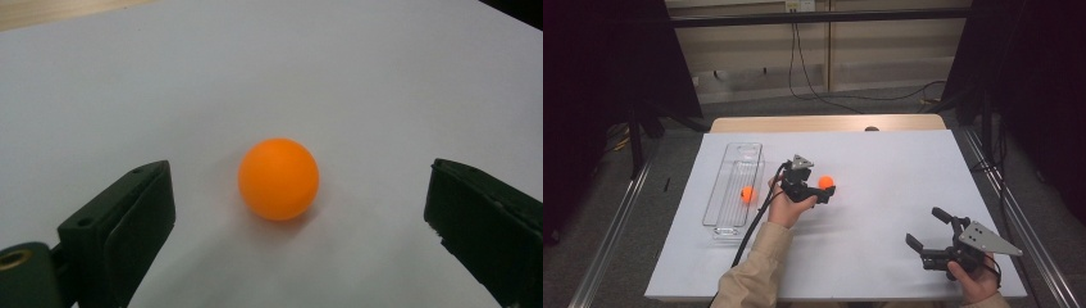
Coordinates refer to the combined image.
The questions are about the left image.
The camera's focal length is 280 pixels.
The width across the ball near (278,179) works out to 4 centimetres.
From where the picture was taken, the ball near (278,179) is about 12 centimetres away.
